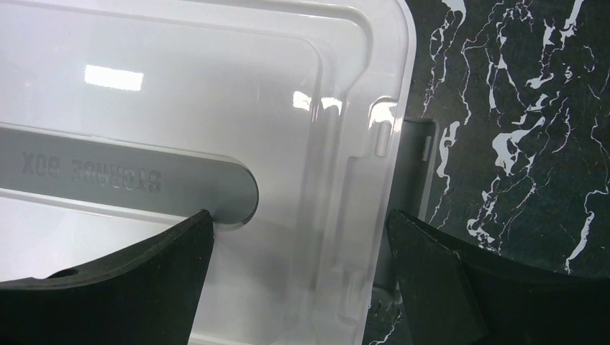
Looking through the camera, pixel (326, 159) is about 15.2 cm away.
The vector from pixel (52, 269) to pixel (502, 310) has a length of 20.6 cm.
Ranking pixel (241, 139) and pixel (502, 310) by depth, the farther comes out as pixel (241, 139).
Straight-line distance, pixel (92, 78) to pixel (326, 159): 12.7 cm.
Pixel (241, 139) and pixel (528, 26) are 27.2 cm apart.
